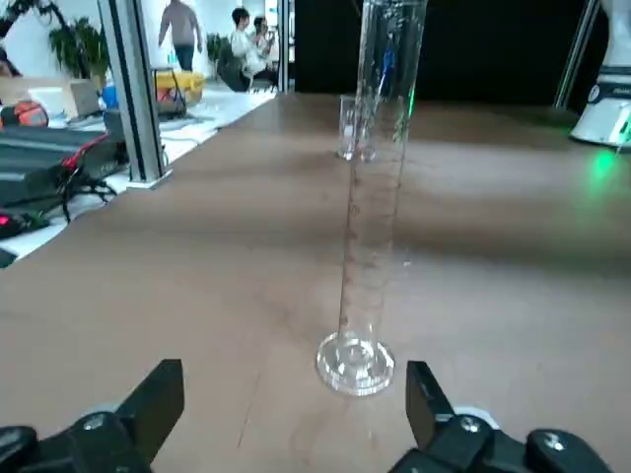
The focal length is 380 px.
[request] Distance of the spot at pixel 440,397 from the lens?
A. 9.3in
B. 19.6in
C. 4.4in
D. 2.1in
[reply] C
[request] Is the spot at pixel 342,172 less than 70in out from the lens?
A. Yes
B. No
[reply] A
[request] How far is it from the spot at pixel 218,408 over to the spot at pixel 342,172?
A. 45.3in
B. 20.7in
[reply] B
[request] How far is the spot at pixel 147,209 from where the picture was taken?
A. 37.2in
B. 21.2in
C. 65.2in
D. 114.3in
[reply] B
[request] What's the distance from my viewpoint to the spot at pixel 522,223?
A. 21.3in
B. 12.7in
C. 7.6in
D. 4.5in
[reply] A
[request] whats closer to the camera the spot at pixel 218,408 or the spot at pixel 509,21
A. the spot at pixel 218,408
B. the spot at pixel 509,21
[reply] A
